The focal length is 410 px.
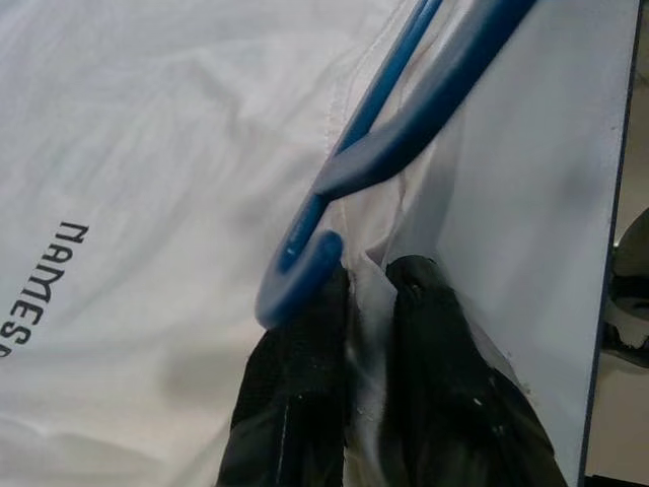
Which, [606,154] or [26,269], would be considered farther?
[26,269]

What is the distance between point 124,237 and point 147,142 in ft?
0.149

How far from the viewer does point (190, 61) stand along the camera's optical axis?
0.625 feet

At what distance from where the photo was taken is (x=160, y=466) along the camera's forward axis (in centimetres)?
11.4

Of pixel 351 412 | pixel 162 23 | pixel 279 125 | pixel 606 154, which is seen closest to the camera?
pixel 351 412

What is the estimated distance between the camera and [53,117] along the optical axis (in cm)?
21.3

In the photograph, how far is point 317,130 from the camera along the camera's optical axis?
144 mm

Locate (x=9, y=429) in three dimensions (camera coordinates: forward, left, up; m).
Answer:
(0.134, 0.104, -0.059)

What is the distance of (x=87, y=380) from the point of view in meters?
0.135

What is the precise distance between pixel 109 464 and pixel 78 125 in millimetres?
160

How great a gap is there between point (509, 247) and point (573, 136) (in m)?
0.041

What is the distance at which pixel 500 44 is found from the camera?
0.047 m

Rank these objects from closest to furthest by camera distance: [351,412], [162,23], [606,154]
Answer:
1. [351,412]
2. [606,154]
3. [162,23]

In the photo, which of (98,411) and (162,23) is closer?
(98,411)

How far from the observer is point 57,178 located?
19.1 centimetres

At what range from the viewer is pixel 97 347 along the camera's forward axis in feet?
0.463

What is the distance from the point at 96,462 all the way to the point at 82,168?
12.7cm

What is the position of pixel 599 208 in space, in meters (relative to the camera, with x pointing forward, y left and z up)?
(0.110, -0.073, 0.011)

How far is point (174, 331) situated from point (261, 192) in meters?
0.054

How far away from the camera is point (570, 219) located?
0.363 feet

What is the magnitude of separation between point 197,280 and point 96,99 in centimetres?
13.1

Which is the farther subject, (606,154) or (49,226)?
(49,226)

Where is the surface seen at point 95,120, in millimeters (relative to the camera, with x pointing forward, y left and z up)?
(199, 114, 62)
